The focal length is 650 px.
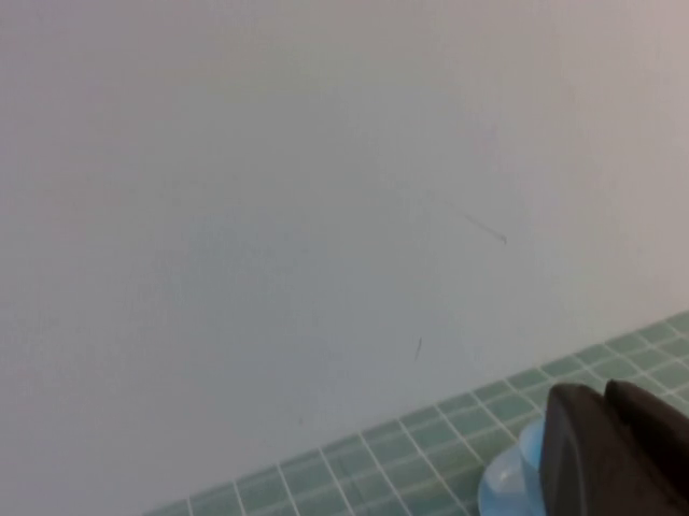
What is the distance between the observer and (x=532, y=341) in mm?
793

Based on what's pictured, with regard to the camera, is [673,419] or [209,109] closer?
[673,419]

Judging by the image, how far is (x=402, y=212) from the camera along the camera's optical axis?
0.661m

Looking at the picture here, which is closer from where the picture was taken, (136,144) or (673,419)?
(673,419)

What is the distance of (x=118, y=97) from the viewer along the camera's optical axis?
0.531m

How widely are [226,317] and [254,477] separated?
7.23 inches

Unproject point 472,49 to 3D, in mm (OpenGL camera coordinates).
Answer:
(119, 206, -631)

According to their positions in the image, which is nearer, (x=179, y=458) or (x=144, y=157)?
(x=144, y=157)

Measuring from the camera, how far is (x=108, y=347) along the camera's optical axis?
594mm

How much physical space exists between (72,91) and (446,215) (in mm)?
368

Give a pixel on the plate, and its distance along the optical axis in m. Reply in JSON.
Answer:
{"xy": [502, 495], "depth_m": 0.619}

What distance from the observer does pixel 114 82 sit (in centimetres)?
52.6

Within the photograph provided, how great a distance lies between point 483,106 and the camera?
2.152 ft

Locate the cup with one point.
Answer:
(529, 445)

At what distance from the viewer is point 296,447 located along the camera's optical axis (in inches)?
28.03

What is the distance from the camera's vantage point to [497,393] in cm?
76.9

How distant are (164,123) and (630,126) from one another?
0.504 meters

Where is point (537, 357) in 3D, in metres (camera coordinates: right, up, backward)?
(0.233, -0.114, -0.806)

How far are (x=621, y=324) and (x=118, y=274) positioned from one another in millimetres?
616
